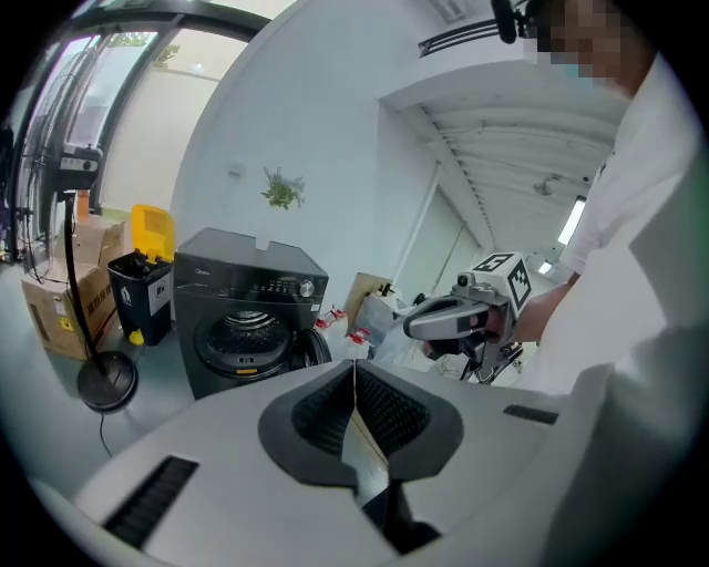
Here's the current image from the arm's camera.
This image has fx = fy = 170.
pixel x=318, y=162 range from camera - 105.7 centimetres
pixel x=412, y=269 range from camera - 242.7 centimetres
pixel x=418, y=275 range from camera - 259.1 centimetres
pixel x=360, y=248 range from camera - 159.2 centimetres
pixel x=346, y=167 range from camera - 117.6 centimetres
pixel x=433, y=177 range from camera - 171.8 centimetres
